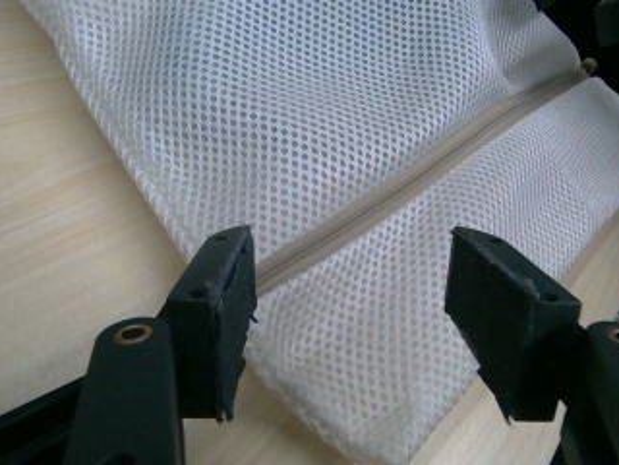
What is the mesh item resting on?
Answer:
A light wood-grain surface
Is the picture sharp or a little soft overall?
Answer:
Soft
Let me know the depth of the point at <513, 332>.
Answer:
Roughly 7.6 cm.
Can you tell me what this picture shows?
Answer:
A white mesh bag with a beige zipper lies on a pale wooden surface, with the two black jaws of a gripper in the foreground.
